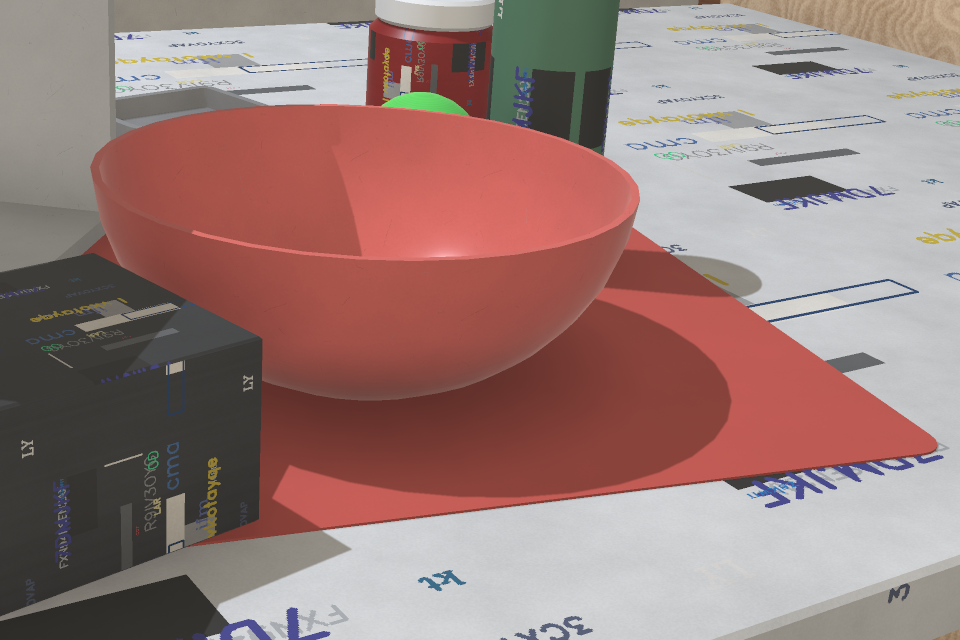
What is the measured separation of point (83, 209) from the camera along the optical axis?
699mm

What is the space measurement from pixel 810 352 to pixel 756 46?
2.171 feet

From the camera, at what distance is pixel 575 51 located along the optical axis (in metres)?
0.640

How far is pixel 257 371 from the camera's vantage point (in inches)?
17.39

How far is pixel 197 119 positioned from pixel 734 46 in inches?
27.63

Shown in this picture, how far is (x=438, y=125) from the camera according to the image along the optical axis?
0.648 metres

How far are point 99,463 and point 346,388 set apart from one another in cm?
12.1

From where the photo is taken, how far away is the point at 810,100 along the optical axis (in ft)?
3.484

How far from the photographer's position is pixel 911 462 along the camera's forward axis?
53.3 centimetres

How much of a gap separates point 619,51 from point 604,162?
23.60 inches

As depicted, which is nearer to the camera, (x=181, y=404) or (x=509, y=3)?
(x=181, y=404)

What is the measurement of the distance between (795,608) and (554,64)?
28.3 centimetres

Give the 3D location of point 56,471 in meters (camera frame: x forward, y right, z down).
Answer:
(0.402, -0.110, 0.040)

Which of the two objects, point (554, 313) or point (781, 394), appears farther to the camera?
point (781, 394)

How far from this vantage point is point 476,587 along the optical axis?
0.436 metres

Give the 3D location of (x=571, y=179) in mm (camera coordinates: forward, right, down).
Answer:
(615, 37, -56)

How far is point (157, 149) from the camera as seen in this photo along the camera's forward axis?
59.9 cm

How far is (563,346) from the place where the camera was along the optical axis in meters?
0.608

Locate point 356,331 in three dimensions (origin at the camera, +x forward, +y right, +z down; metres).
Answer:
(0.484, -0.039, 0.004)

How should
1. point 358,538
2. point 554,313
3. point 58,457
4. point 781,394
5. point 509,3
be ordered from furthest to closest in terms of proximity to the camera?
1. point 509,3
2. point 781,394
3. point 554,313
4. point 358,538
5. point 58,457

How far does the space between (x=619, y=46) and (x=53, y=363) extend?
33.19 inches

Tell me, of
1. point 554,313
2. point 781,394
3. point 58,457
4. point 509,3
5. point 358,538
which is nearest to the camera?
point 58,457
